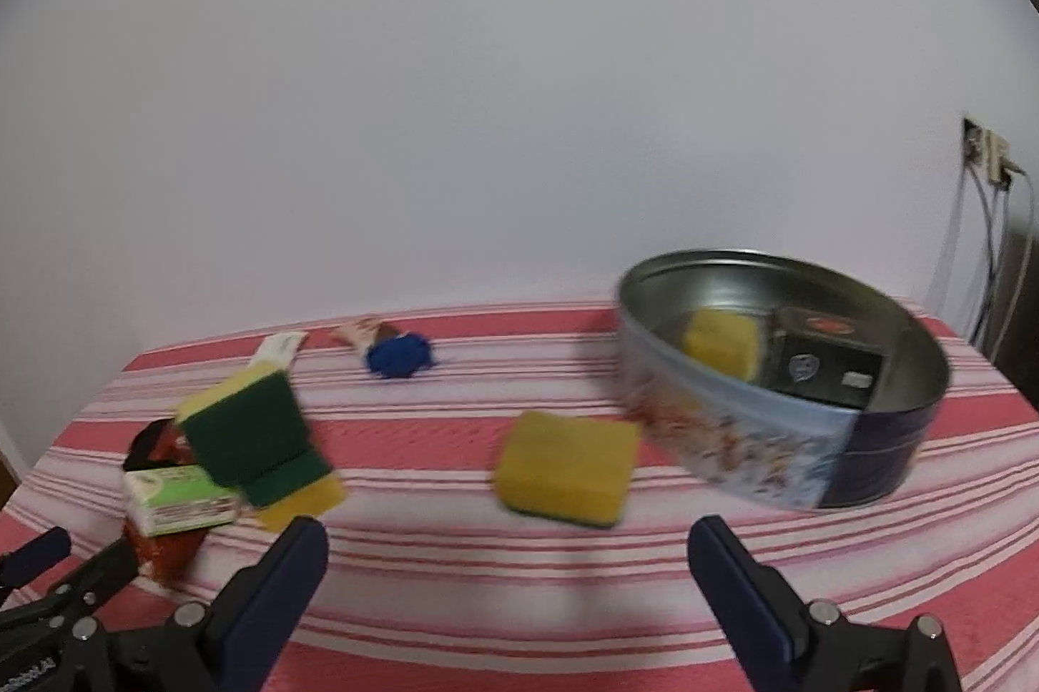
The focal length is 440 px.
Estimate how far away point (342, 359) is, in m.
0.386
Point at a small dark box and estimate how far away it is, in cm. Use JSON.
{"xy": [823, 357], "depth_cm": 24.2}
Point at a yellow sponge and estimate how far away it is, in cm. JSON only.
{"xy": [560, 467], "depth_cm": 20.6}
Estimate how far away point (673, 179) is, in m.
0.375
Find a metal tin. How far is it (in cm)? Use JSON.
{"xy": [755, 441], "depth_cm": 18.8}
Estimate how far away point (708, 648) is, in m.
0.145
